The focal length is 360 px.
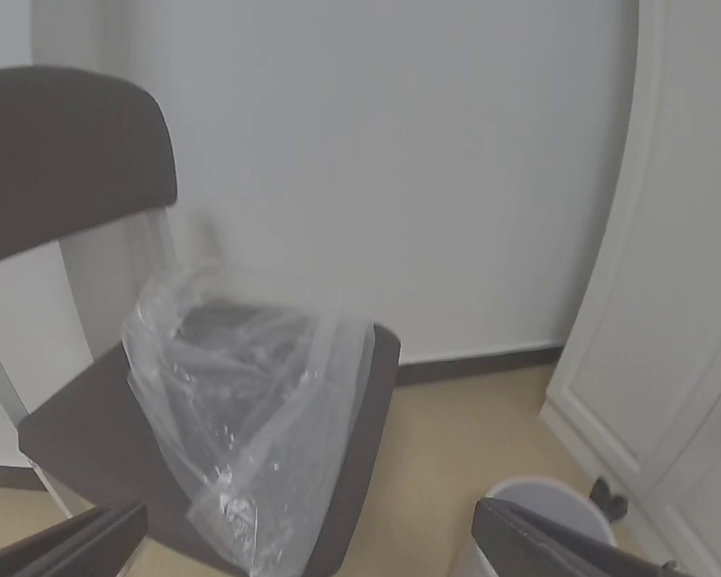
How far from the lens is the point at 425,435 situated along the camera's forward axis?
2.962ft

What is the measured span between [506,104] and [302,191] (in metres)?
0.523

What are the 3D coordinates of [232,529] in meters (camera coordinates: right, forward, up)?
(-0.080, 0.193, -0.157)

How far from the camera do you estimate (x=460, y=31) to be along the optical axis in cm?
69.7

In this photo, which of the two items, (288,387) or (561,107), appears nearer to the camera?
(288,387)

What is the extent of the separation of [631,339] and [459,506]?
1.733 feet

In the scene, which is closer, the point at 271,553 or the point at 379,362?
the point at 271,553

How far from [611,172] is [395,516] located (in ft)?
3.587

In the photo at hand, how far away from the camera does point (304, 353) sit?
381 mm

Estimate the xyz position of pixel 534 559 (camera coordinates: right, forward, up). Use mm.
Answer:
(40, 62, -56)

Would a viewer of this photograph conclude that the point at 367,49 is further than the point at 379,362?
Yes

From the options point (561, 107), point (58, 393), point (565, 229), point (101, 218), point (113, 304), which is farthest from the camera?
point (565, 229)

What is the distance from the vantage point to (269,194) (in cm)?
73.6

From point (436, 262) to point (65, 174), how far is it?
2.610 ft

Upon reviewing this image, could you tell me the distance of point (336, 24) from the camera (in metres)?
0.632

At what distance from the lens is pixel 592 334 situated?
0.811 m

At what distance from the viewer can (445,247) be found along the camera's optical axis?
908 mm

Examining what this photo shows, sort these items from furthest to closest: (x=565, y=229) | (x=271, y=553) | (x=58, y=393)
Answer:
(x=565, y=229), (x=58, y=393), (x=271, y=553)

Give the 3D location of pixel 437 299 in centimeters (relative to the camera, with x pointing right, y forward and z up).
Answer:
(20.8, 96.8, -2.9)

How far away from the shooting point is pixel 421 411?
986mm

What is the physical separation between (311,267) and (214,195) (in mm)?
269

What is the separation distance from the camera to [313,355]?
373 millimetres

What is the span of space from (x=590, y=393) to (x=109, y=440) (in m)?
0.980
